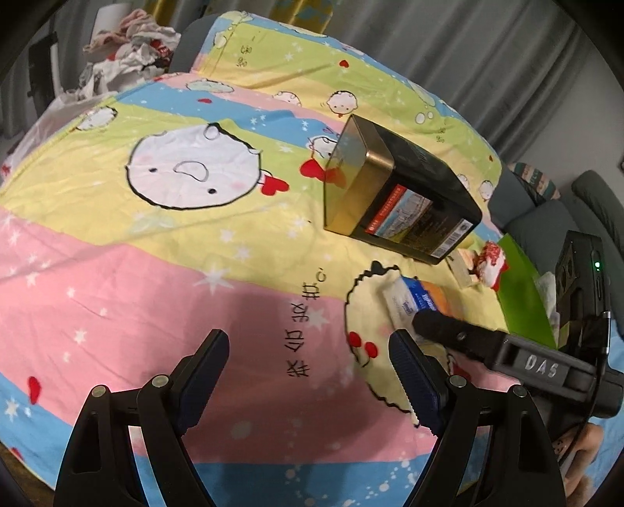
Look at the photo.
In this image, the depth of the point at x=241, y=206 is roughly 8 in.
The camera is separated from the point at x=237, y=283 by 6 in.
Between the point at x=424, y=132 and the point at x=402, y=433, the nearer to the camera turns out to be the point at x=402, y=433.
The distance between the lens and the point at x=215, y=364 is 4 in.
From where the picture was taken, the point at x=283, y=258 is about 7 in away.
Straight-line distance, the point at x=237, y=283 to the point at x=424, y=132: 26 in.
